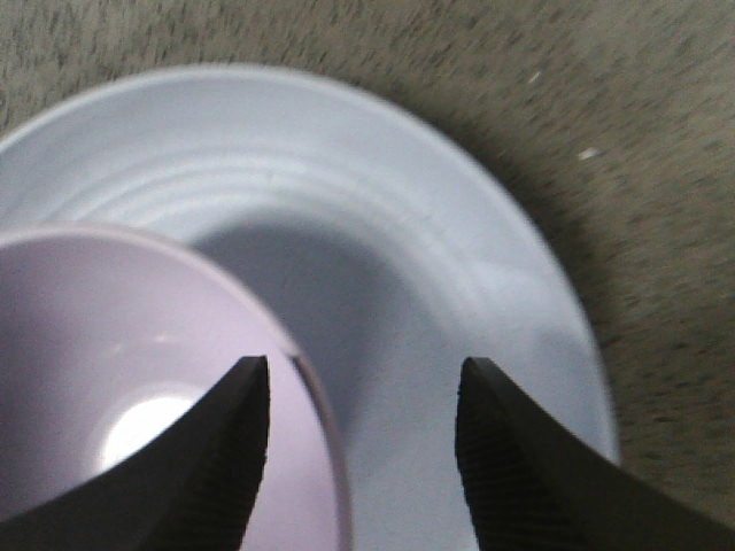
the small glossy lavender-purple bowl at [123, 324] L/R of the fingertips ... left
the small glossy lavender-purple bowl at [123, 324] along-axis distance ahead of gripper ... 5.5 cm
